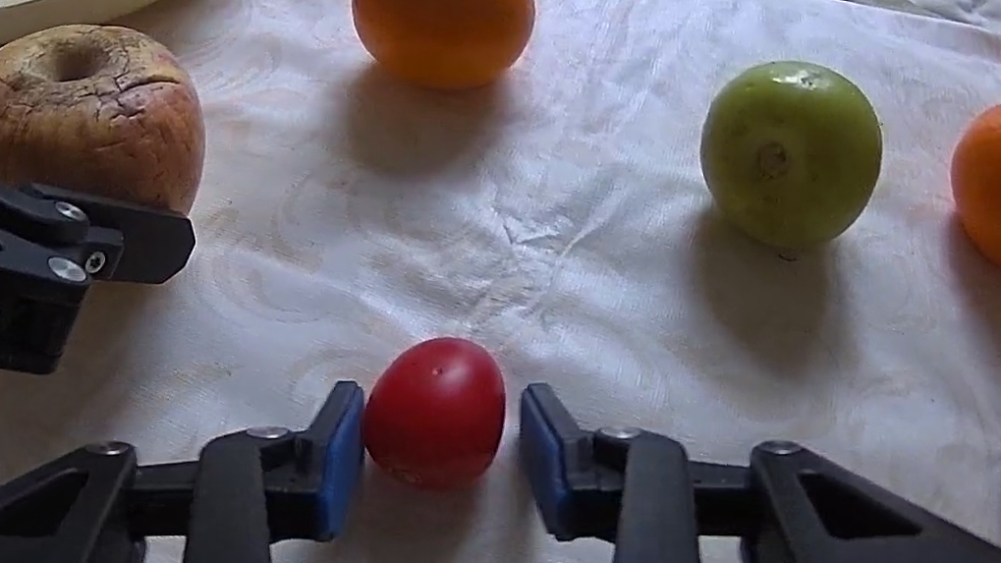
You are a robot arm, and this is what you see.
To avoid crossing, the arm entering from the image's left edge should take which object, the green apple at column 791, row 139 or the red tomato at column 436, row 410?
the red tomato
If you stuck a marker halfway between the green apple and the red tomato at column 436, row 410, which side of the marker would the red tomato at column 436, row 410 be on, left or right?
left
